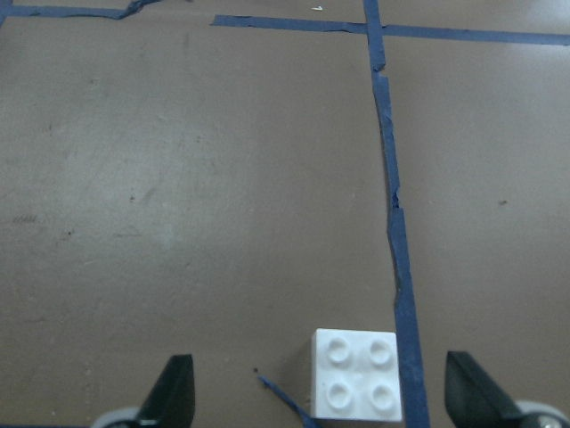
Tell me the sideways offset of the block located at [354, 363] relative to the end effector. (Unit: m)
Around 0.014 m to the right.
